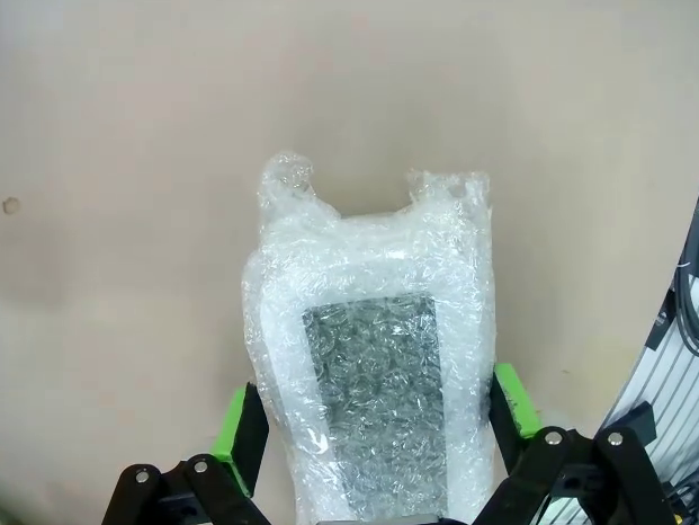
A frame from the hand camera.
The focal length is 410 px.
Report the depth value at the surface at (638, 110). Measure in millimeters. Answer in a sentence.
The distance from the camera to the surface at (638, 110) is 152 millimeters.
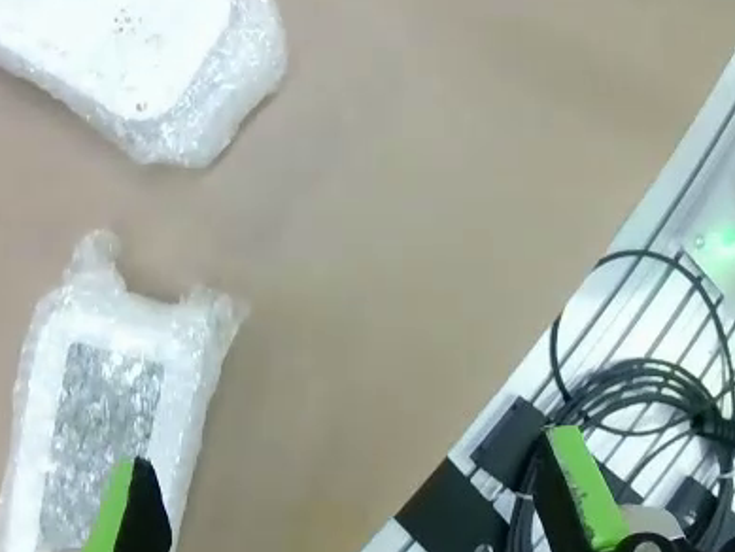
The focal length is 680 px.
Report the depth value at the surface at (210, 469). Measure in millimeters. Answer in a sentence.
The distance from the camera to the surface at (210, 469) is 328 millimeters.
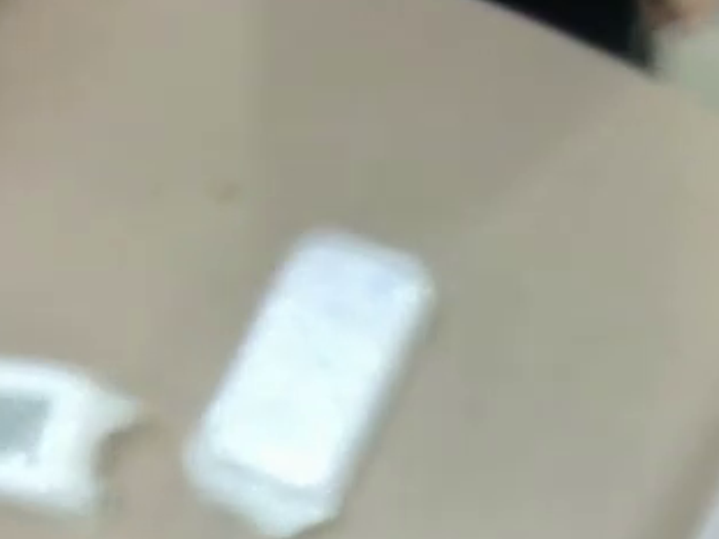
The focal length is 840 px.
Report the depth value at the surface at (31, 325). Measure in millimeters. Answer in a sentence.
The distance from the camera to the surface at (31, 325) is 483 millimeters.
